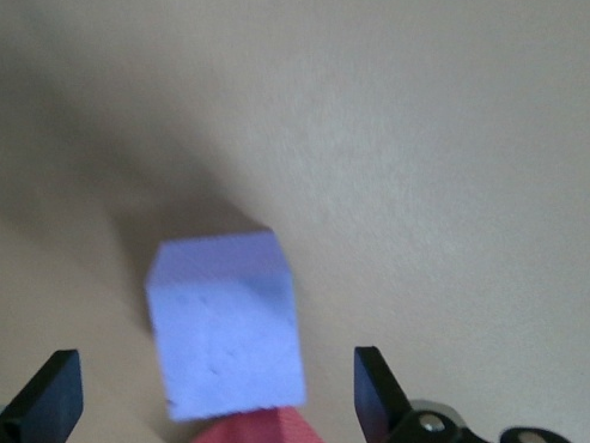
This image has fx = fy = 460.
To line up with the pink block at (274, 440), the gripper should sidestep right.
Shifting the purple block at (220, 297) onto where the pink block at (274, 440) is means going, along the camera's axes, 0.9 in to the right, 3.1 in down and 1.6 in forward.
